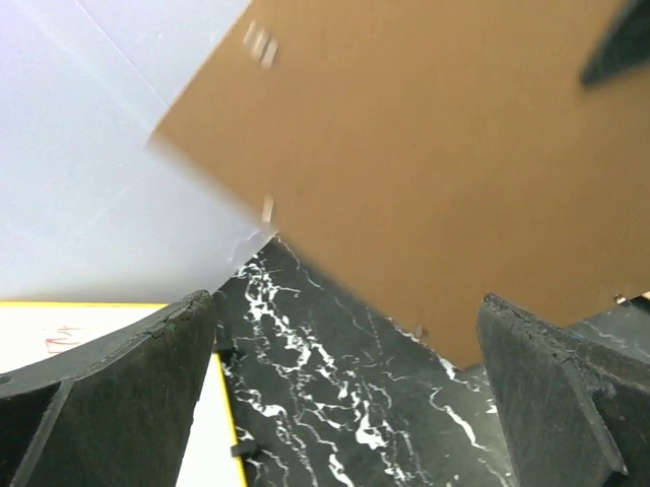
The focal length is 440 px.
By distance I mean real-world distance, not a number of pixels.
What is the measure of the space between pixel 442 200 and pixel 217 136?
0.175m

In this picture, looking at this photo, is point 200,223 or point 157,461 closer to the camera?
point 157,461

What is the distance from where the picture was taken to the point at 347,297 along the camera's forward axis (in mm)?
622

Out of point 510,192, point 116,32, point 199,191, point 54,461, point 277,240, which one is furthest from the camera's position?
point 277,240

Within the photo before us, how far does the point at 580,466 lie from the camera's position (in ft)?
0.259

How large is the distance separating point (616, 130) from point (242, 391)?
539mm

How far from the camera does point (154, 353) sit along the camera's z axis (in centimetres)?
10.5

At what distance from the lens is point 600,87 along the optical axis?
0.263m

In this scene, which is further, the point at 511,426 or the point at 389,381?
the point at 389,381

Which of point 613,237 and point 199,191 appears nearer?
point 613,237

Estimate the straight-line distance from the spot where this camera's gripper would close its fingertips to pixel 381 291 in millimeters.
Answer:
262

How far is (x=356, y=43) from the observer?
0.892 ft

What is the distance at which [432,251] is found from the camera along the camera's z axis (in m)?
0.368

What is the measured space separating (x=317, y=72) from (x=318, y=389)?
16.30 inches

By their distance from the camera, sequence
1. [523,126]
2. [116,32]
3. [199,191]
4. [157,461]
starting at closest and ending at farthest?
[157,461] < [523,126] < [116,32] < [199,191]

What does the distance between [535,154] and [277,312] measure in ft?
1.482

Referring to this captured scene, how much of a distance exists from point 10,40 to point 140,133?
148 mm

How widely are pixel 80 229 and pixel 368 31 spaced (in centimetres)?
45.9

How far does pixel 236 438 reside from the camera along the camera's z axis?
563 millimetres

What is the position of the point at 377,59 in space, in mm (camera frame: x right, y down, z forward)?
(33, -116, 275)

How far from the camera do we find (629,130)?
28.0 centimetres

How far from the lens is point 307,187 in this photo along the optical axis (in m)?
0.343

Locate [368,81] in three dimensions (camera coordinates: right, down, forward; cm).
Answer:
(2.8, -10.5, 28.5)

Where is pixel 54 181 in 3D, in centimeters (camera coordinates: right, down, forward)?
(-31.0, -7.2, 52.0)

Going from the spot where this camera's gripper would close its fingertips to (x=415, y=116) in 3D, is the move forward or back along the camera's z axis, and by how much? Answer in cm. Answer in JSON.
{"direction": "forward", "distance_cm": 14.5}

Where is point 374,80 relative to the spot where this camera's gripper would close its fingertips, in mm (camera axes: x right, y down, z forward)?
(25, -125, 135)

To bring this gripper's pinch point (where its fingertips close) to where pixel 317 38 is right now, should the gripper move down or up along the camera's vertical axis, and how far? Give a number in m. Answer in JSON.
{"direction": "up", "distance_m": 0.147}
